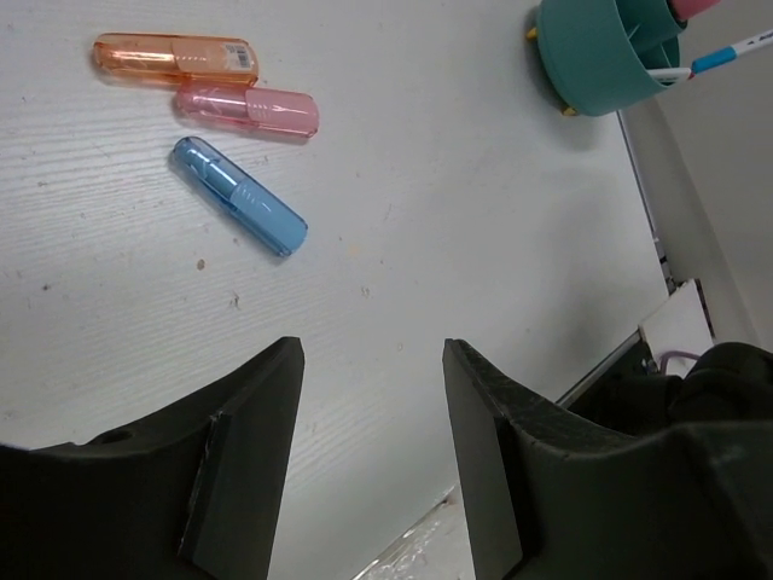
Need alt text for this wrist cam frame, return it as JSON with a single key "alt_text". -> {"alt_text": "Three translucent capsule-shaped cases on a white tabletop, with a teal holder in the corner and black gripper fingers in the foreground."}
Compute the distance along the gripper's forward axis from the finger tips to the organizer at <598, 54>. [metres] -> 0.369
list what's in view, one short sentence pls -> Orange, pink and blue capsule-shaped cases, a teal holder with a pen-like item in it, a white tabletop and black gripper fingers.
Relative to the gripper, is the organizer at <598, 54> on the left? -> no
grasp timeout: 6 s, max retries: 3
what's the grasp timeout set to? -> 6 s
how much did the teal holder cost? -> Can't tell from the photo.
